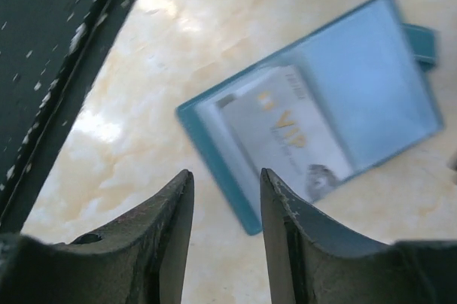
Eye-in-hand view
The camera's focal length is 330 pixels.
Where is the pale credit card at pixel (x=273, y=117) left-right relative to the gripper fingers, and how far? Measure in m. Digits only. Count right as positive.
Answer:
+0.029
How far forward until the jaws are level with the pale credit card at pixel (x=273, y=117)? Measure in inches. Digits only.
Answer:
2.4
